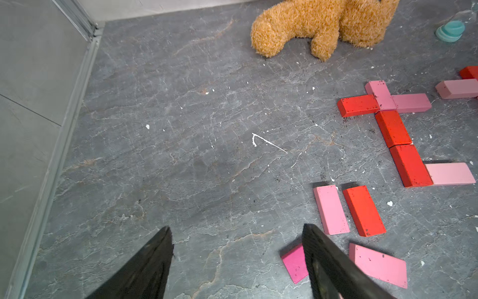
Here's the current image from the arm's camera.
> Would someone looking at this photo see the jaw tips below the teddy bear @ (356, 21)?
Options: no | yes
yes
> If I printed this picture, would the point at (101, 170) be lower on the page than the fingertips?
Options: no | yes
no
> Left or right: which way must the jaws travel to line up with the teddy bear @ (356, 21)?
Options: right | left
right
